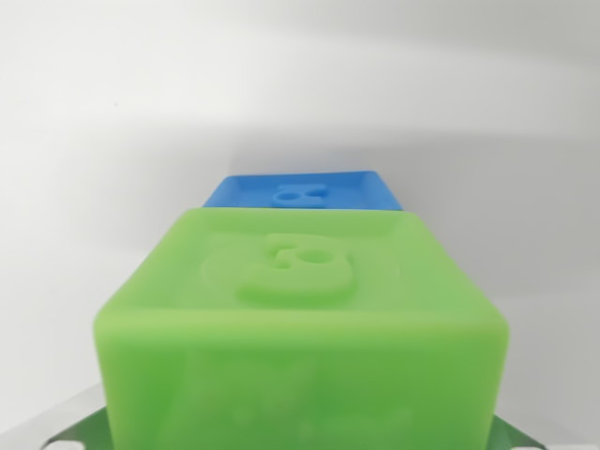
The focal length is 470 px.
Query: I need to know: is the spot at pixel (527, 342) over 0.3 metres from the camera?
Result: No.
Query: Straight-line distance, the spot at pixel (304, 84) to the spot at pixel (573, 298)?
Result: Just about 12.8 centimetres.
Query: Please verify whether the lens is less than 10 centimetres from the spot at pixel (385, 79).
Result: No.
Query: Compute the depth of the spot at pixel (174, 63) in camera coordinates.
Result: About 15.8 centimetres from the camera.
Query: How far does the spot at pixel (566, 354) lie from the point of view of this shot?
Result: It's about 18.7 centimetres away.
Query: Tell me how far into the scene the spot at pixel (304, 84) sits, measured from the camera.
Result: The spot at pixel (304, 84) sits about 16.0 centimetres away.
